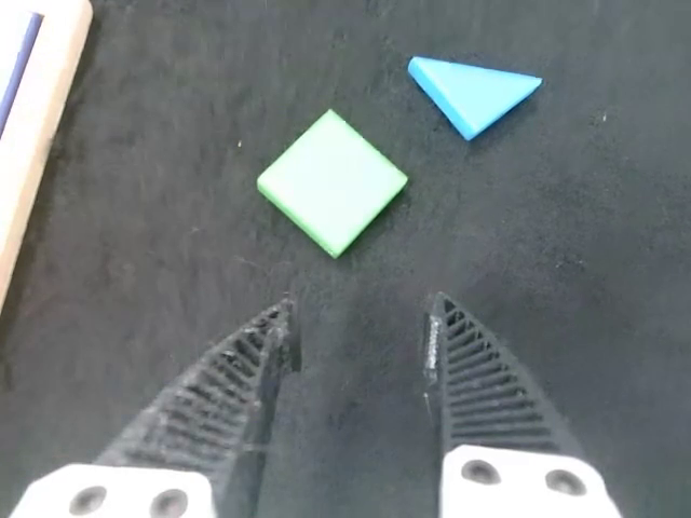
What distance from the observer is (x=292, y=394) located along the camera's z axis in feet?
0.501

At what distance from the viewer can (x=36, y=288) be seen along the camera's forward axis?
0.150m

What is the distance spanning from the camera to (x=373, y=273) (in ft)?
0.533

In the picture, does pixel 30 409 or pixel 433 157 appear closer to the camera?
pixel 30 409

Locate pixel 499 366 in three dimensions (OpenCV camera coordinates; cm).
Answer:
(3.4, 2.4, 10.5)

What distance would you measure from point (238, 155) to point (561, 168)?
11.5cm

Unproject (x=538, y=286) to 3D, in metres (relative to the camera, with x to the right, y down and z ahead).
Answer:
(0.068, 0.012, 0.168)

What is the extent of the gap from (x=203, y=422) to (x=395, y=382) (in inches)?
3.19

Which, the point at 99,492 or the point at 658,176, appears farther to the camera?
the point at 658,176

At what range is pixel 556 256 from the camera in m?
0.171

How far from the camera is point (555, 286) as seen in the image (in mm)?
169

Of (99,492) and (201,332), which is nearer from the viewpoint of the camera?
(99,492)

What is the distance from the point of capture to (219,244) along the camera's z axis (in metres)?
0.159

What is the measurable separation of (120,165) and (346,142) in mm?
74

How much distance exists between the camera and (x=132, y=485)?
73 mm

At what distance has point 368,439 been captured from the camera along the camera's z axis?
0.502 ft

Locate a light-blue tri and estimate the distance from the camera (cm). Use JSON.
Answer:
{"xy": [475, 89], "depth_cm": 17.1}

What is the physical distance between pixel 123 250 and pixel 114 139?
0.037 metres
